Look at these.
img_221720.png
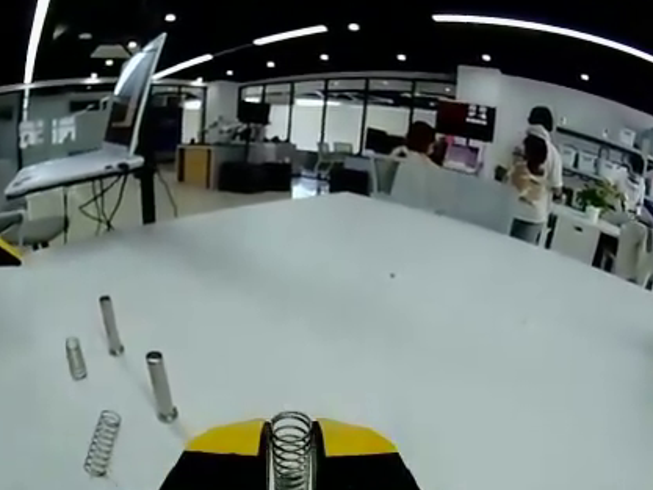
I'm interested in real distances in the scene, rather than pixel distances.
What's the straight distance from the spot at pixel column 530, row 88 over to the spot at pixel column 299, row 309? 578.1 centimetres
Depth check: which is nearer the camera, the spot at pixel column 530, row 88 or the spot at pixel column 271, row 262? the spot at pixel column 271, row 262
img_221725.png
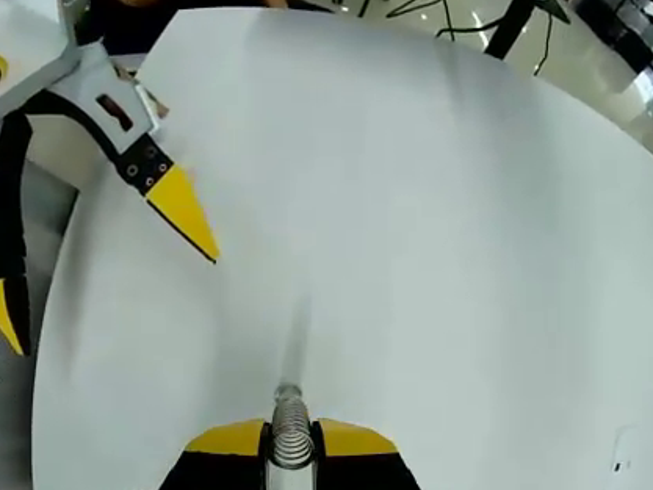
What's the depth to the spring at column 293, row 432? 10.1 centimetres
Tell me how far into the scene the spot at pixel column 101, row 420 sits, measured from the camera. 16.8 centimetres
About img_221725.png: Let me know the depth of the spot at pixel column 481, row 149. 28.6 centimetres
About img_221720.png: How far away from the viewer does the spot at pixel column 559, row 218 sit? 238.9 centimetres
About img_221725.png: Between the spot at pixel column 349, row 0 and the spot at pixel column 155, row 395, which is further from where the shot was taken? the spot at pixel column 349, row 0
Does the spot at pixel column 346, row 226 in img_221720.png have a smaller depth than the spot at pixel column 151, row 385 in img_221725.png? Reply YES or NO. NO
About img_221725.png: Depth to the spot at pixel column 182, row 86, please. 26.9 centimetres
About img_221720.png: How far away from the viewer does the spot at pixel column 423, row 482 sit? 17.4 centimetres
